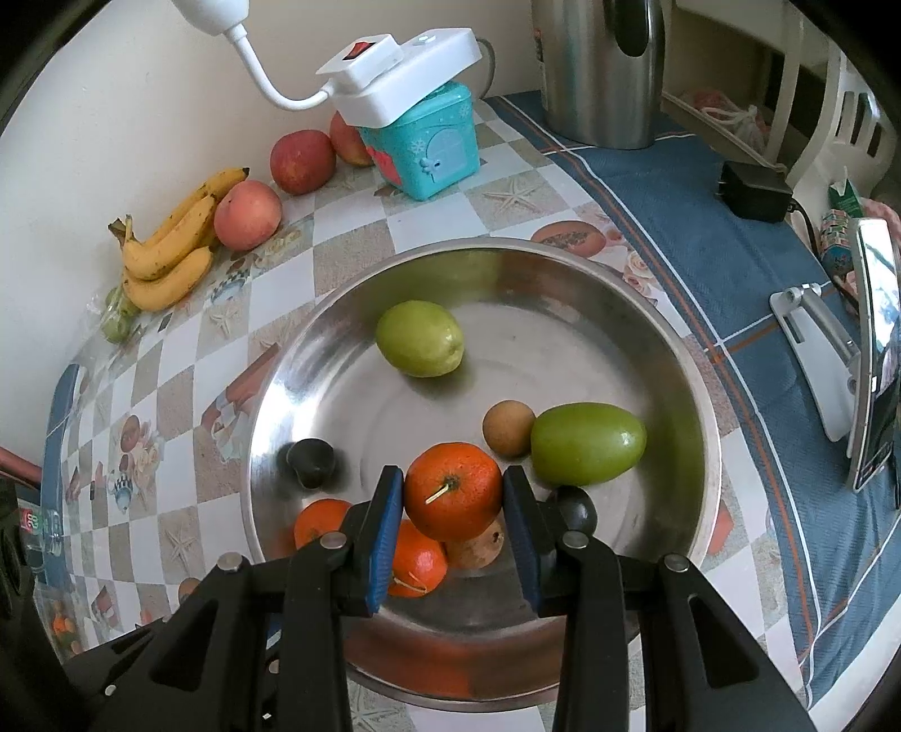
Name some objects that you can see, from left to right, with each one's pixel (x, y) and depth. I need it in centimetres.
1. yellow banana: [218, 184], 26.2 cm
2. red peach: [250, 213], 24.8 cm
3. red peach: [302, 161], 26.6 cm
4. red peach: [347, 142], 26.4 cm
5. green mango: [418, 338], 16.3 cm
6. teal plastic box: [432, 147], 20.9 cm
7. brown longan: [478, 552], 13.1 cm
8. brown longan: [507, 427], 14.9 cm
9. round metal tray: [544, 327], 18.3 cm
10. green mango: [581, 443], 12.8 cm

